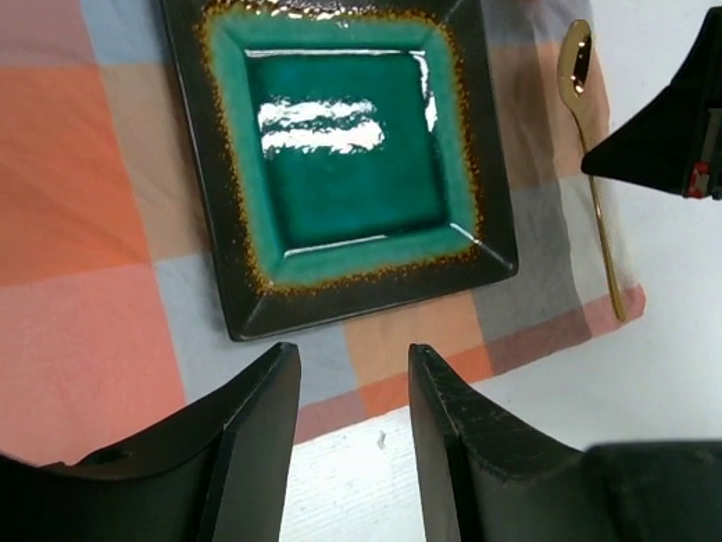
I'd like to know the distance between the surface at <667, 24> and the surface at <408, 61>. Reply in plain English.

The estimated distance from the surface at <408, 61> to the surface at <667, 24> is 0.298 m.

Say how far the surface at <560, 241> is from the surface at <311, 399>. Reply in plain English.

The estimated distance from the surface at <311, 399> to the surface at <560, 241> is 0.230 m.

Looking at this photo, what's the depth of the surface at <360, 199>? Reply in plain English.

In camera coordinates, the surface at <360, 199> has a depth of 0.345 m.

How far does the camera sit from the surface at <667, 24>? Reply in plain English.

The surface at <667, 24> lies at roughly 0.497 m from the camera.

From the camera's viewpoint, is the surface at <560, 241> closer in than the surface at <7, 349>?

no

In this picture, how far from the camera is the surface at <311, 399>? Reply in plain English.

From where the picture was taken, the surface at <311, 399> is about 0.330 m away.

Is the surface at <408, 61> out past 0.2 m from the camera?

yes

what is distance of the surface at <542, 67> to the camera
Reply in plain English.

From the viewpoint of this photo, the surface at <542, 67> is 0.412 m away.

